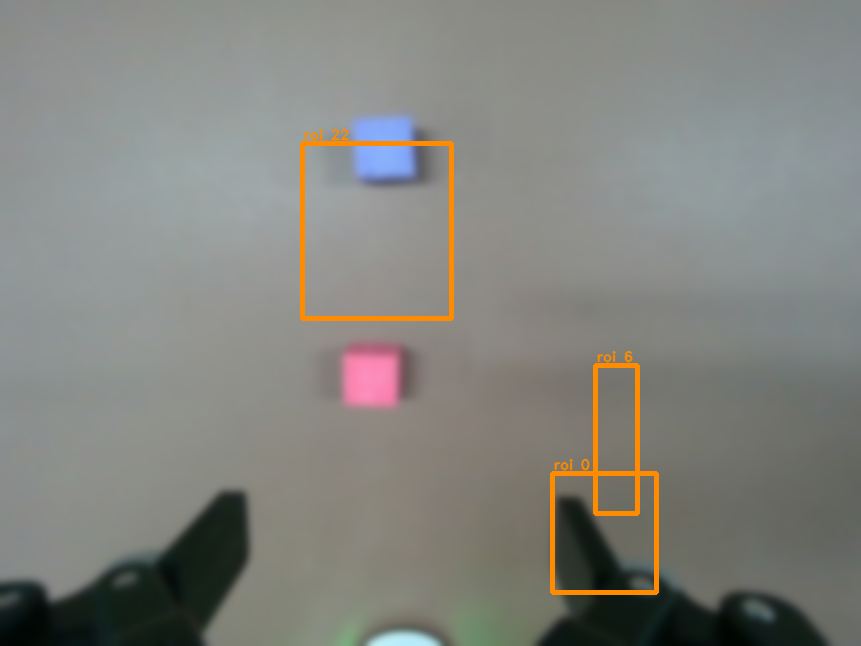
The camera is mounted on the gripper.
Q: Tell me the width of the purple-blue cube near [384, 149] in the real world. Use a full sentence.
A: The width across the purple-blue cube near [384, 149] works out to 63 millimetres.
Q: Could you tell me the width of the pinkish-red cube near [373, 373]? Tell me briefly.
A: The pinkish-red cube near [373, 373] has a width of 65 millimetres.
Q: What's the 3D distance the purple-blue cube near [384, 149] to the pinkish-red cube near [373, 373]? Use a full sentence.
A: The distance separating the purple-blue cube near [384, 149] and the pinkish-red cube near [373, 373] is roughly 240 millimetres.
